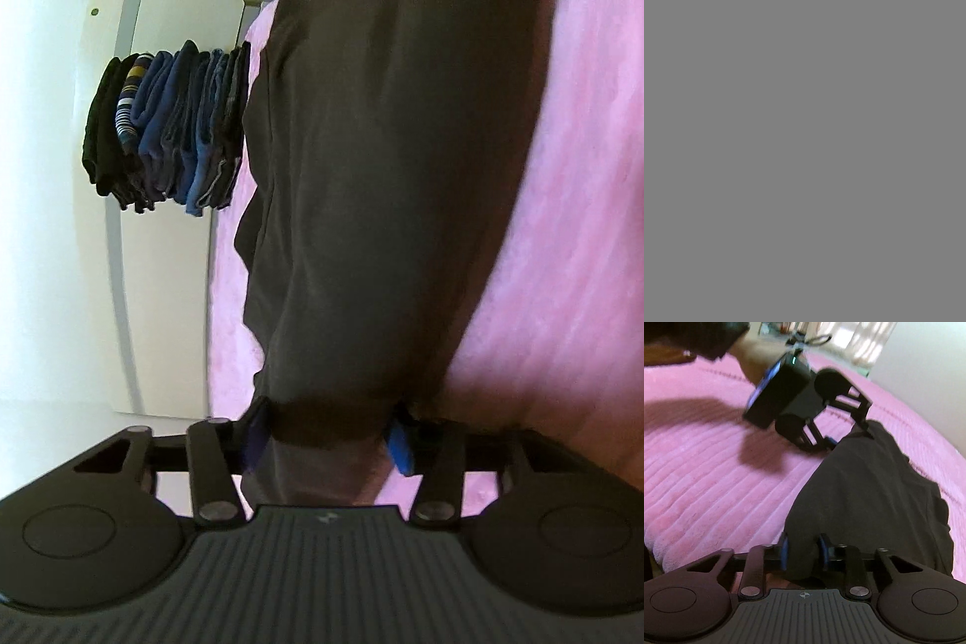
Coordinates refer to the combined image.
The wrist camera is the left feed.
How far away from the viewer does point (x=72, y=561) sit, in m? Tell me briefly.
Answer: Relative to the camera, point (x=72, y=561) sits at a depth of 0.041 m.
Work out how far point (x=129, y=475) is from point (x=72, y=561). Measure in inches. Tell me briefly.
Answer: Measured in 3D, the distance from point (x=129, y=475) to point (x=72, y=561) is 1.2 in.
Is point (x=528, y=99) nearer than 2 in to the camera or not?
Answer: No
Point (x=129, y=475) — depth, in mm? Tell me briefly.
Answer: The distance from the camera to point (x=129, y=475) is 70 mm.
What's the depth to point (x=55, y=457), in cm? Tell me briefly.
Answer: The camera sees point (x=55, y=457) at a depth of 114.6 cm.
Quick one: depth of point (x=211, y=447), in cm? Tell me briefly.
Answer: Looking through the camera, point (x=211, y=447) is about 9.0 cm away.
